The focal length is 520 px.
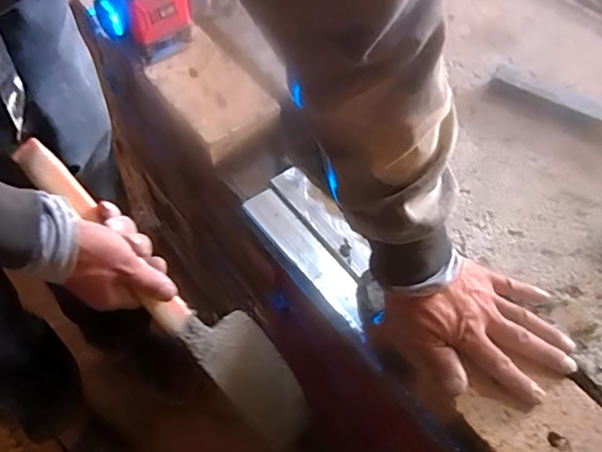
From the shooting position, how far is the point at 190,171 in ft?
2.558

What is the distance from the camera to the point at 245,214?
647 millimetres

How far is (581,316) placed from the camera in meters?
0.508

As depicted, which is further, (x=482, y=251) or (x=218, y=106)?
(x=218, y=106)

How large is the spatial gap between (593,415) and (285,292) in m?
0.370

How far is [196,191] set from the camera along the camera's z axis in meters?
0.806

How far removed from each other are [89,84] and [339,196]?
317mm

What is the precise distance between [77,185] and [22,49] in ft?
0.435

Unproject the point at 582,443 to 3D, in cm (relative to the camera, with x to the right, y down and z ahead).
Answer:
(24.6, 19.1, 43.4)

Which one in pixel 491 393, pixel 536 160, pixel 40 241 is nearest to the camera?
pixel 40 241

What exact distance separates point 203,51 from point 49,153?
31.2cm

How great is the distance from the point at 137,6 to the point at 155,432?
0.757 metres

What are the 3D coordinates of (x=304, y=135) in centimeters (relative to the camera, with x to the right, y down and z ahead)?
(0.4, -10.9, 66.1)

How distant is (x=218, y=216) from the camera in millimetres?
785

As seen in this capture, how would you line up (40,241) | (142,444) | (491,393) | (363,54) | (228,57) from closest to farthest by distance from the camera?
(363,54)
(40,241)
(491,393)
(228,57)
(142,444)

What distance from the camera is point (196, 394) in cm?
104.0

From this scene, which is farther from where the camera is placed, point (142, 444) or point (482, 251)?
point (142, 444)

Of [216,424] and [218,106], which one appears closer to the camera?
[218,106]

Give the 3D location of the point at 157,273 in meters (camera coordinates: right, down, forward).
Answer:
(-0.136, 0.047, 0.488)

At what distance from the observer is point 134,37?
682 mm

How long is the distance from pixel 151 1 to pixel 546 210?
1.696 ft

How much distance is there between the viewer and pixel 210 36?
28.90 inches

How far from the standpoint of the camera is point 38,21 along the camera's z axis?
0.495 metres
